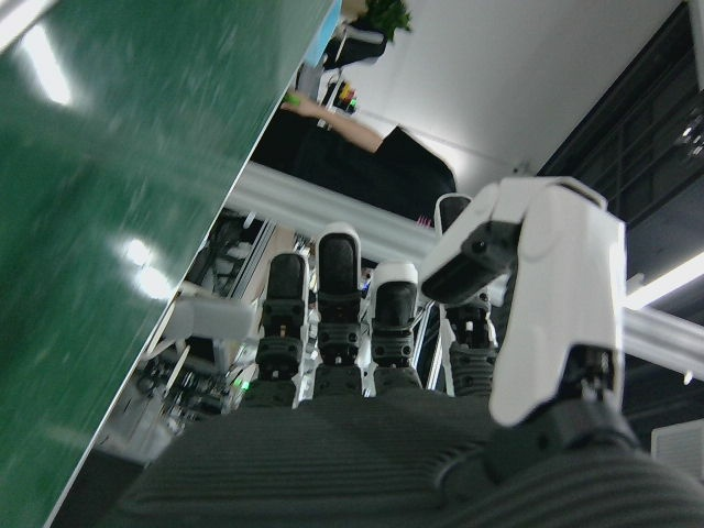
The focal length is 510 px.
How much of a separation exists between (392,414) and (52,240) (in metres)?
0.150

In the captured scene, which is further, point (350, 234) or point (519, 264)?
point (350, 234)

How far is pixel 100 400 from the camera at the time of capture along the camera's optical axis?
1.018ft

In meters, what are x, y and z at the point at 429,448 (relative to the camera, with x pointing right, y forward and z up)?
(0.014, 0.097, -0.034)

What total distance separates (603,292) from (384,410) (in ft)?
0.164

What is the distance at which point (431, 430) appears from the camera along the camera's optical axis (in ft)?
0.332

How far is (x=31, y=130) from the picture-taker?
0.486ft

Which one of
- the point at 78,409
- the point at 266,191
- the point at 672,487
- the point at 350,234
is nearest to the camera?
the point at 672,487

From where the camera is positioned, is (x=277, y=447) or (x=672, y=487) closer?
(x=672, y=487)

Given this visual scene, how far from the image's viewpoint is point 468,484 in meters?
0.085

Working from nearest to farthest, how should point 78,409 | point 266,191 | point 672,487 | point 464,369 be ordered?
point 672,487 → point 464,369 → point 78,409 → point 266,191

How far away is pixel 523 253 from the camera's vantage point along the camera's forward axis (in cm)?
10.2

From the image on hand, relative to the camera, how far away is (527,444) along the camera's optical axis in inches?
3.28

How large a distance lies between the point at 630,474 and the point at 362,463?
0.143ft

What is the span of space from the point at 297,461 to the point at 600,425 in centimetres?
5.1

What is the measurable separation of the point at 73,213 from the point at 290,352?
0.323 ft

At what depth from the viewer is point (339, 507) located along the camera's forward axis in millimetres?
85

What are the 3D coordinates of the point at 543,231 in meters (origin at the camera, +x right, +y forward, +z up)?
(0.037, 0.100, 0.007)

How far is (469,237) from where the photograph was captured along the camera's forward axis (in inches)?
4.87

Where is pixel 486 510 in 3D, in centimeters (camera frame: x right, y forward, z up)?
(2.0, 7.5, -3.6)

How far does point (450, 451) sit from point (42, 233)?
16.0 centimetres

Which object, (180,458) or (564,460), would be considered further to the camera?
(180,458)

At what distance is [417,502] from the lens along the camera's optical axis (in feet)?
0.280
